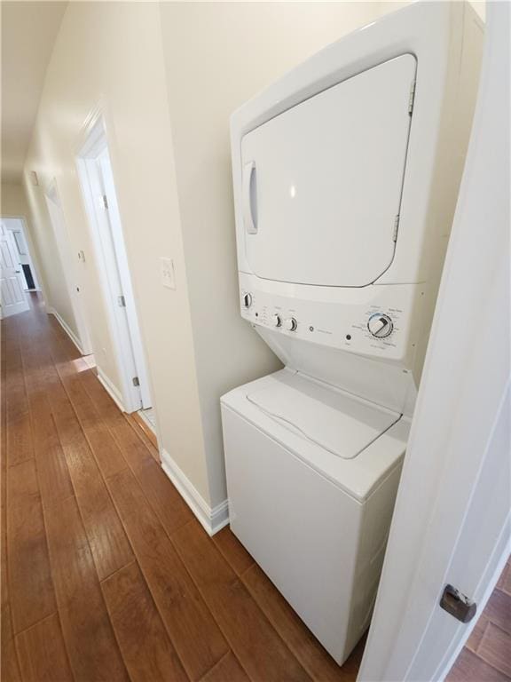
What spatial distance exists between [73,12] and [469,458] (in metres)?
2.45

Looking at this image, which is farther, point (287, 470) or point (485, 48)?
point (287, 470)

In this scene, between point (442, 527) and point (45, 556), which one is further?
point (45, 556)

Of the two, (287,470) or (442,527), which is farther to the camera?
(287,470)

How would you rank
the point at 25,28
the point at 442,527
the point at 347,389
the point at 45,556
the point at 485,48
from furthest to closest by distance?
the point at 25,28, the point at 45,556, the point at 347,389, the point at 442,527, the point at 485,48

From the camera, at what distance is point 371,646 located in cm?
67

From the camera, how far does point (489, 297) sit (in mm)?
314

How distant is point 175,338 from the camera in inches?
50.1

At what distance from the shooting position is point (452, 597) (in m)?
0.44

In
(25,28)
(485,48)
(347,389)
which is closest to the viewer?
(485,48)

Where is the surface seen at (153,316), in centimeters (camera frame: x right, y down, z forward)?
(-52, -12, 142)

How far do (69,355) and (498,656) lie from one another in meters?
4.53

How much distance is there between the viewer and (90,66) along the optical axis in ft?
4.47

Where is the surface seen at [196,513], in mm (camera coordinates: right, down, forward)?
(-321, 938, 1521)

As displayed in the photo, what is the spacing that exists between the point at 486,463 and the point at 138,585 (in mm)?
1498

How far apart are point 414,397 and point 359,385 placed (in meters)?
0.18

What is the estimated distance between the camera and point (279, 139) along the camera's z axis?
78cm

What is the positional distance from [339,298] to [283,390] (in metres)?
0.54

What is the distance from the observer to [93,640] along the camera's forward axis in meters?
1.05

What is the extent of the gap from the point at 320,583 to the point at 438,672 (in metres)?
0.39

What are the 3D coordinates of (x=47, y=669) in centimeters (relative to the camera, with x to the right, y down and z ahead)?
(-73, 116, 99)

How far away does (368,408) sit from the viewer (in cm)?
100

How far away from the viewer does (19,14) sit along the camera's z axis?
5.22 ft
